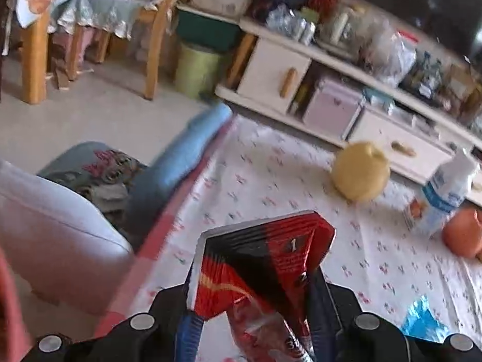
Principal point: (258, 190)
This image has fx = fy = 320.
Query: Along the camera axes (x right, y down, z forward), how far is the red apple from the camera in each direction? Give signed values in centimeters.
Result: [31.4, 7.4, 39.2]
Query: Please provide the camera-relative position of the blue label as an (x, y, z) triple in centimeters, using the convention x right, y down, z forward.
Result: [25.3, 1.9, 37.9]
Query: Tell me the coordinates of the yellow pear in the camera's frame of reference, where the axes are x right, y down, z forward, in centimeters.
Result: [13.5, -1.2, 38.8]
